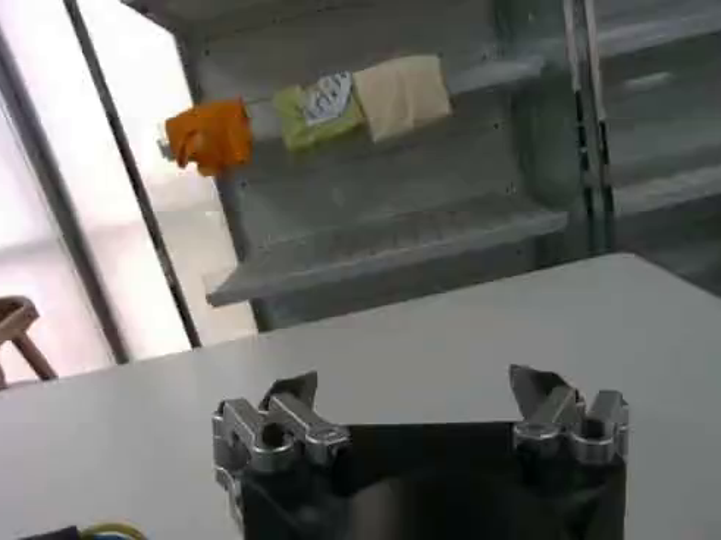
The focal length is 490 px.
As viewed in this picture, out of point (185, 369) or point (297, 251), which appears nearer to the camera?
point (185, 369)

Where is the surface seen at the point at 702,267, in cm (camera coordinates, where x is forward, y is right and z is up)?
(144.7, 109.0, 0.8)

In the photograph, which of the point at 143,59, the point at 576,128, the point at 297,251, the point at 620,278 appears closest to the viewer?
the point at 620,278

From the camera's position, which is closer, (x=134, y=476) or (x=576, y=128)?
(x=134, y=476)

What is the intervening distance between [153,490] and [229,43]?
137.8cm

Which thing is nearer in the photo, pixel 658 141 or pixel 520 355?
pixel 520 355

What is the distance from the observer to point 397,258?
3.840 feet

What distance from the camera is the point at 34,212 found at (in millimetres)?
1905

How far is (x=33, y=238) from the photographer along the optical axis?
193.5cm

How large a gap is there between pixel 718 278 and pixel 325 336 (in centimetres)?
134.3

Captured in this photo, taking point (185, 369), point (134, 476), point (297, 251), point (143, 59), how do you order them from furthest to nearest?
point (143, 59)
point (297, 251)
point (185, 369)
point (134, 476)

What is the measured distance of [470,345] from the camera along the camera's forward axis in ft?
1.593

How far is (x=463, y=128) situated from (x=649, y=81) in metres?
0.572

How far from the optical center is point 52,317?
2019 mm

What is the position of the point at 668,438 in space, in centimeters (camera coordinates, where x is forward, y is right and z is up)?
(28.9, 19.6, -10.7)

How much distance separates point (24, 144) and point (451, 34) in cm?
151.5

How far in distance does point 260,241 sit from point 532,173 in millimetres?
867

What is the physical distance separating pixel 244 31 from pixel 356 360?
4.149 ft

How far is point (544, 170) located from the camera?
4.307 ft

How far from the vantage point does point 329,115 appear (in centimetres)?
110.3

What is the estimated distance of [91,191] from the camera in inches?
72.80

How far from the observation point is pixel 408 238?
126.0 centimetres

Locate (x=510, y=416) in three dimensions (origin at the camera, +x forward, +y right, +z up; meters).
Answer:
(0.358, 0.114, -0.111)
